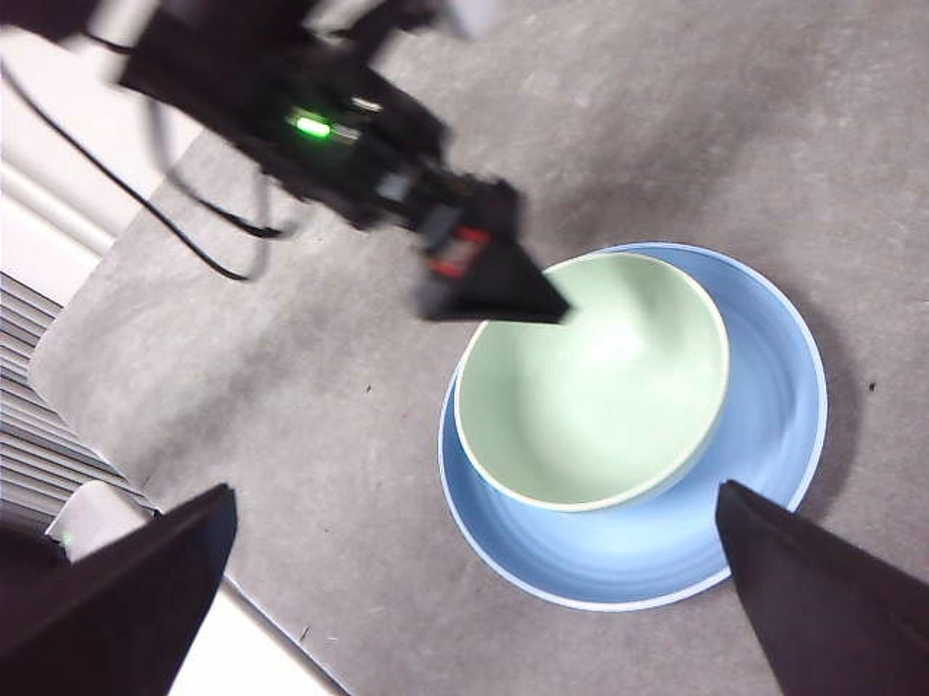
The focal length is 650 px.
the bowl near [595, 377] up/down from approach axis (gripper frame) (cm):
down by 7.7
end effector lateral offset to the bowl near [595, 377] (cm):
right by 6.7
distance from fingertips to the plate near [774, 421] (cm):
23.8
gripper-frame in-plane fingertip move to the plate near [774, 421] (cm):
right by 14.2, down by 7.5
